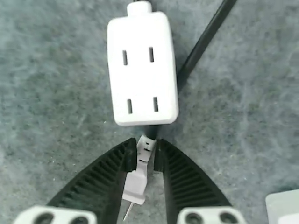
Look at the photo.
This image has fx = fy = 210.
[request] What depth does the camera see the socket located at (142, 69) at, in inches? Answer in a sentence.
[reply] The socket located at (142, 69) sits 3.7 inches from the camera.
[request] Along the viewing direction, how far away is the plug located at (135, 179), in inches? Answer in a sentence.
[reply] The depth of the plug located at (135, 179) is 5.0 inches.
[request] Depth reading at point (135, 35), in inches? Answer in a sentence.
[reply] From the viewpoint of this photo, point (135, 35) is 3.7 inches away.
